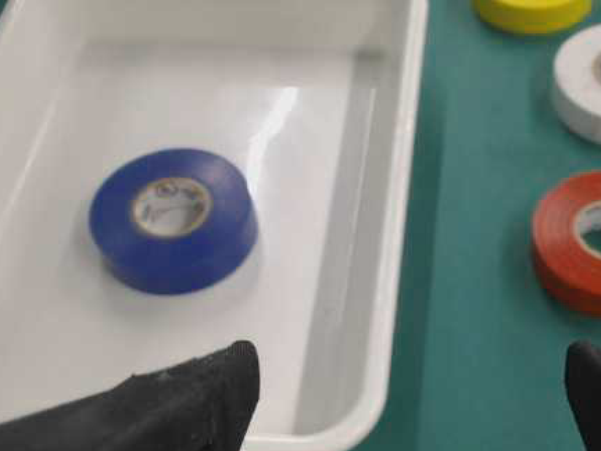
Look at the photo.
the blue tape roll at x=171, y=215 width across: 7 centimeters.
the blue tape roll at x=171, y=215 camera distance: 42 centimeters.
